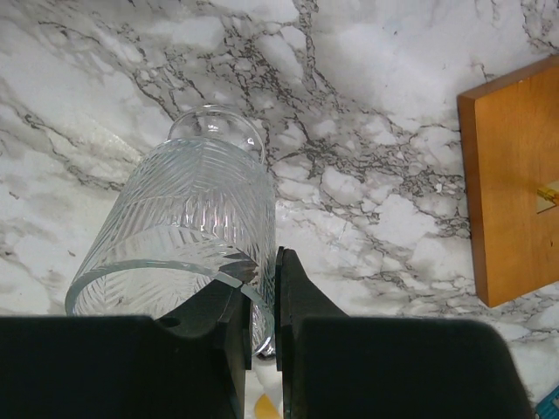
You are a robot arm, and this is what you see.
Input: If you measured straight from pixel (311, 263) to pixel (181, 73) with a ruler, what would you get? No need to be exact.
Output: 18 centimetres.
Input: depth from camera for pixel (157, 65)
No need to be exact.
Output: 20 centimetres.
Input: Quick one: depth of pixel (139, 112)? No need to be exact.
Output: 21 centimetres.
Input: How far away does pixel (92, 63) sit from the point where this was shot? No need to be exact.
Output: 20 centimetres.
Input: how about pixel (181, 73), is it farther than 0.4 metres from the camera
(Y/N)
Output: N.
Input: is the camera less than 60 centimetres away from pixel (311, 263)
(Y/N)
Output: Y.
